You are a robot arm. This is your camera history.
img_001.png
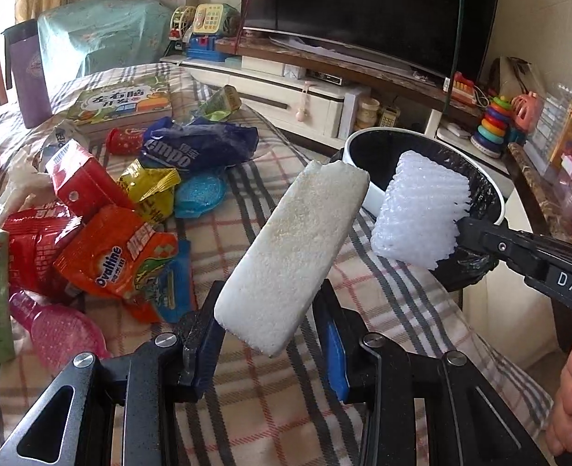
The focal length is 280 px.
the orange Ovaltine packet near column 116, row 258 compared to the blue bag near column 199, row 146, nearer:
orange Ovaltine packet
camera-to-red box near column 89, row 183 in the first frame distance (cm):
12.7
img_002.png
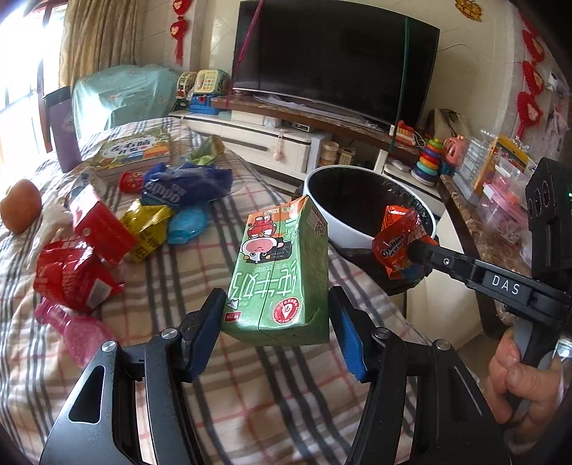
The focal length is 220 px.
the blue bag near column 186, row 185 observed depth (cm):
21.5
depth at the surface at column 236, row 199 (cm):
27.2
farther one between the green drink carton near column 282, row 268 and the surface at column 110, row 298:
surface at column 110, row 298
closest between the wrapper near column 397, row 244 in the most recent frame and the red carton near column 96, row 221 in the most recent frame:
red carton
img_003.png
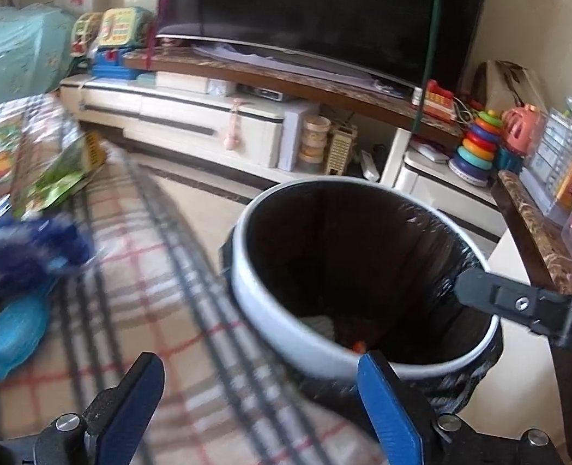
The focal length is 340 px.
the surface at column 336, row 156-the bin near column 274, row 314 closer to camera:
bin near column 274, row 314
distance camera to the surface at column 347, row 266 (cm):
34.4
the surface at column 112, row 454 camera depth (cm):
6.0
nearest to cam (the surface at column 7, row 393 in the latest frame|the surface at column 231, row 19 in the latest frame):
surface at column 7, row 393 in the latest frame
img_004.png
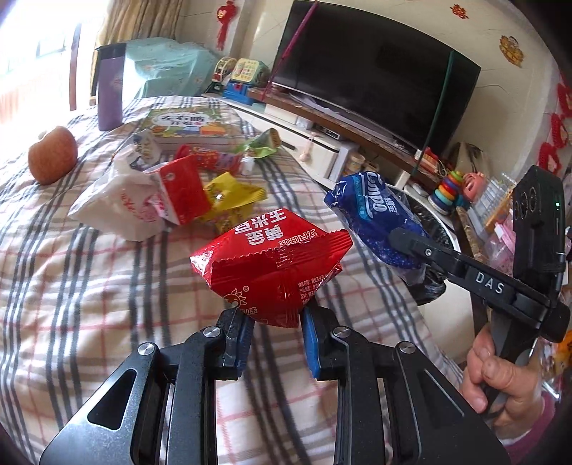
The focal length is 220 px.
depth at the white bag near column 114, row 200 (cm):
13.4
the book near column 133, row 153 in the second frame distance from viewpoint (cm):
31.3
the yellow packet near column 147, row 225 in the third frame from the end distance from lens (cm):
16.9
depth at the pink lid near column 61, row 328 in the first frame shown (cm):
12.2
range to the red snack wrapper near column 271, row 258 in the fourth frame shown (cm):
9.1
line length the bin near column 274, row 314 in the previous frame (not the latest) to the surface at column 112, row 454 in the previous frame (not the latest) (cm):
11.7
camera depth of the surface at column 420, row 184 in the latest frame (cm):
99.9
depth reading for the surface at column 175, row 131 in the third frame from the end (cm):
45.5
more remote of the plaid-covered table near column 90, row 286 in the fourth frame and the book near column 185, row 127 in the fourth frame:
book
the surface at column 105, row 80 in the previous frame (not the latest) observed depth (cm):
122.2
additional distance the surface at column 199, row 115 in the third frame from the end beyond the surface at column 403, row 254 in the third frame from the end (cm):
115.4
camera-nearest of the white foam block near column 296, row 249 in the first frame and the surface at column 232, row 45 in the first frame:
white foam block near column 296, row 249 in the first frame
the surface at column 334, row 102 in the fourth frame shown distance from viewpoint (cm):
115.2
